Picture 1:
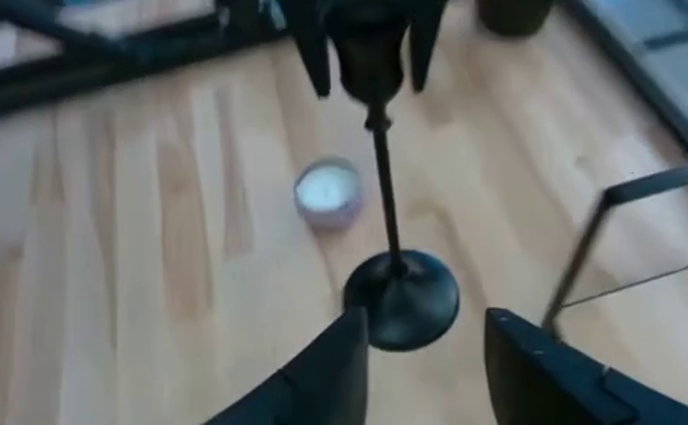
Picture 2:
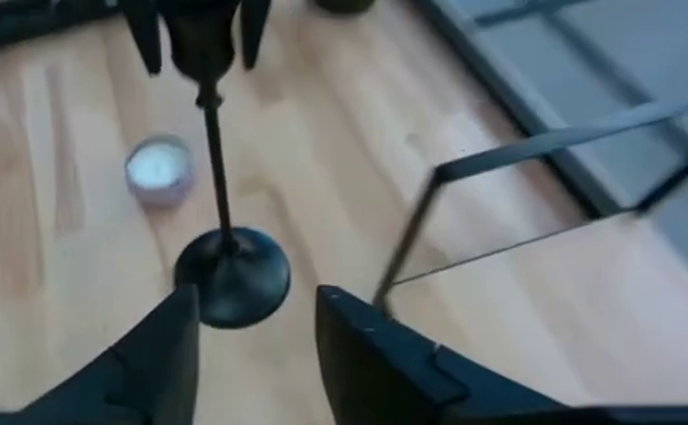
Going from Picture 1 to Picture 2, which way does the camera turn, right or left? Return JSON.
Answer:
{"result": "right"}
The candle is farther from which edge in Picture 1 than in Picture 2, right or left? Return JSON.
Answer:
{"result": "left"}
